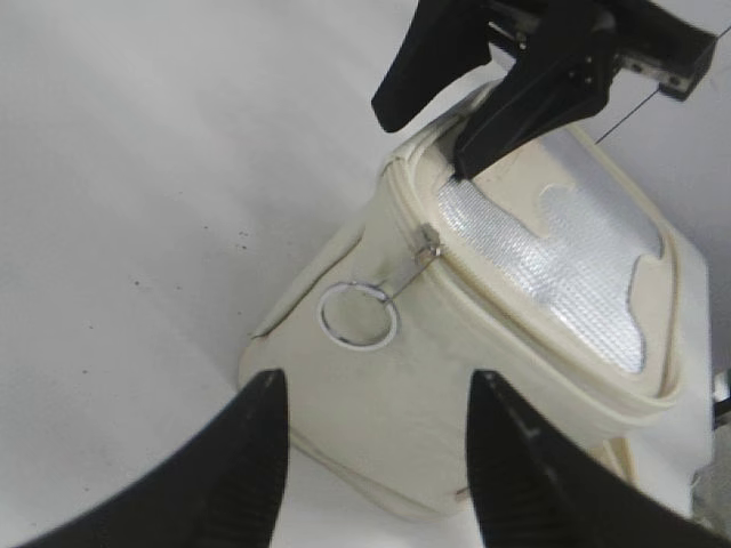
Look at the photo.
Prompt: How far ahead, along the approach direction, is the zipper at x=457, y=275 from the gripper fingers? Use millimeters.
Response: 75 millimeters

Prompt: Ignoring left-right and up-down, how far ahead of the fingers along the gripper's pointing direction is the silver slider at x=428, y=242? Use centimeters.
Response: 7.8 centimeters

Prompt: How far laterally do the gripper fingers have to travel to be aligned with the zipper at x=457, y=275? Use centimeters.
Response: Right 2.8 centimeters

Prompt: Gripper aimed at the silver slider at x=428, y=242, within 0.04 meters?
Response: Yes

